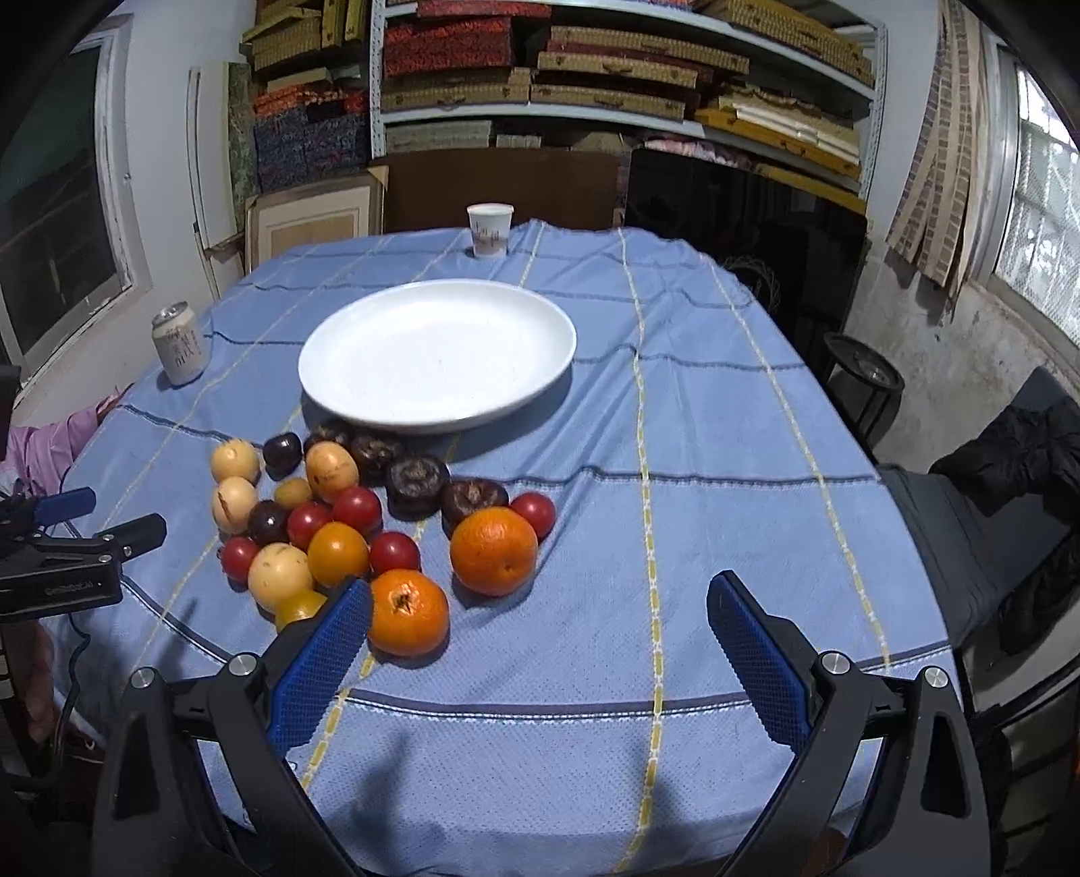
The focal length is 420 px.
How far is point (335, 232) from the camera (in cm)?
124.5
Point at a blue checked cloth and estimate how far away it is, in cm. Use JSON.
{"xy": [688, 452], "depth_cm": 31.5}
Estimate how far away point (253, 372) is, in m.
0.375
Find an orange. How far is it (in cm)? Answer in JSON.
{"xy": [493, 546], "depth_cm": 20.6}
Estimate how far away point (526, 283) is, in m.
0.546
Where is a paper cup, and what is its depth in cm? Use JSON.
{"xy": [489, 220], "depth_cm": 56.3}
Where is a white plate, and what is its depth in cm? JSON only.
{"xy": [433, 354], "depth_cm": 38.6}
